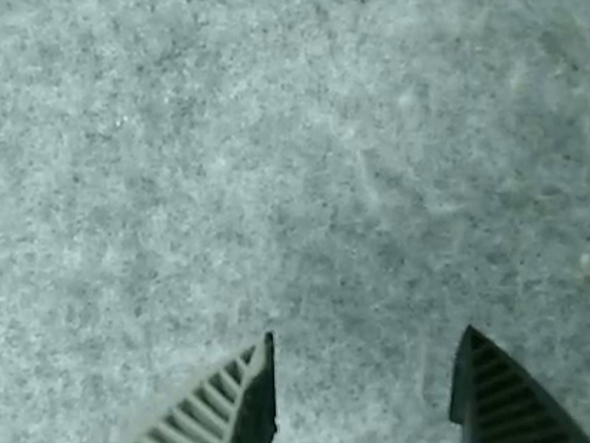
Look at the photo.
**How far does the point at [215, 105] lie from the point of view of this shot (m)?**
0.136

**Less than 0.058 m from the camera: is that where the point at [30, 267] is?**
No

